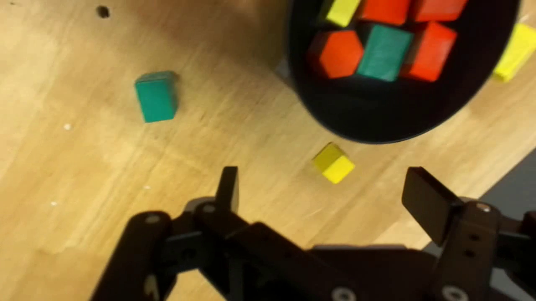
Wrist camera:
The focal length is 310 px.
Looking at the picture, what's the actual width of the yellow cube at pixel x=335, y=164 (centimetres)? -> 3.7 centimeters
Which of these two is further from the camera: the yellow cube at pixel x=335, y=164, the black bowl at pixel x=377, y=117? -> The yellow cube
How far back from the lens is the green cube at pixel x=155, y=98 (centimetres)? -> 23.8 centimeters
